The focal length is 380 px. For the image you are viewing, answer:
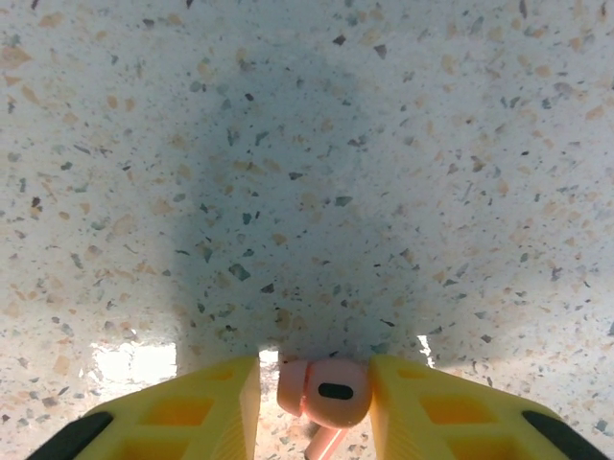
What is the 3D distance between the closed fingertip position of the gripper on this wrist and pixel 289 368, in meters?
0.007

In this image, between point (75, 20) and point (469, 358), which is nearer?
point (75, 20)

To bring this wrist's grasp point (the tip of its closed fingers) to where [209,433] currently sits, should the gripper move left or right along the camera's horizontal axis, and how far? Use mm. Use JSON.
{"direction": "left", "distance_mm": 17}

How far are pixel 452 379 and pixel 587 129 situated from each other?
0.062 metres

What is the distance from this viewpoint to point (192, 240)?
83 mm

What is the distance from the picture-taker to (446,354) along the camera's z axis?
9.6cm

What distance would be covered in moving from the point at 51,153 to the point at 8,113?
0.034 feet

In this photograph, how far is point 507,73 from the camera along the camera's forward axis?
0.077 metres

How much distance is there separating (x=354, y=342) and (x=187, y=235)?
4.8 centimetres

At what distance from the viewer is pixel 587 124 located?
0.082 metres

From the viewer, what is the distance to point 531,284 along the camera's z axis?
0.092m

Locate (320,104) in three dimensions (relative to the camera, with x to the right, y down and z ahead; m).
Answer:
(0.003, -0.026, 0.077)

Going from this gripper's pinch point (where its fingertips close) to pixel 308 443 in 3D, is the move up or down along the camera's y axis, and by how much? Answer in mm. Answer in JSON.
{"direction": "down", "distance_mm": 22}

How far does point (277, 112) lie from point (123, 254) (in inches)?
1.80

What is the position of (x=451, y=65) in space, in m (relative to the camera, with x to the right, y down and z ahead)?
(0.029, -0.034, 0.076)

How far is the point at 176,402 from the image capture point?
2.77 inches

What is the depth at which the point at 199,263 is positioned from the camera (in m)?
0.084

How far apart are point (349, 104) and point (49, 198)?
0.216 ft

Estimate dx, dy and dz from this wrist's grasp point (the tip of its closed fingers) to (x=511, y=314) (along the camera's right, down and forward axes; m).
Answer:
(0.050, -0.014, 0.001)

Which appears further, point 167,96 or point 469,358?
point 469,358

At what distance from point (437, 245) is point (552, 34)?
0.049m

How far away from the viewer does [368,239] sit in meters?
0.086

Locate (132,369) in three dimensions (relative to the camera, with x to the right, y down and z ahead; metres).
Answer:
(-0.043, 0.033, 0.091)

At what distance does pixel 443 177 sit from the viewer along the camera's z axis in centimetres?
8.3
